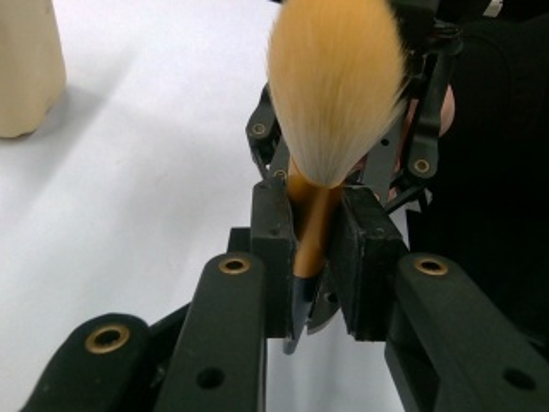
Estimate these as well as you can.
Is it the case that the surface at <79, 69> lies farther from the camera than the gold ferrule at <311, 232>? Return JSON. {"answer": true}
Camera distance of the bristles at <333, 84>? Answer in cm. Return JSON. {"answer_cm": 7}
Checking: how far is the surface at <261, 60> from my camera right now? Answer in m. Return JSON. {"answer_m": 0.39}
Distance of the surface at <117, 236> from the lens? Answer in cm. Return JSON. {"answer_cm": 24}
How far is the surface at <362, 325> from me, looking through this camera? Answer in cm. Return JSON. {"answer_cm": 9}
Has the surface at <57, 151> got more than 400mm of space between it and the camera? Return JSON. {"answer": false}
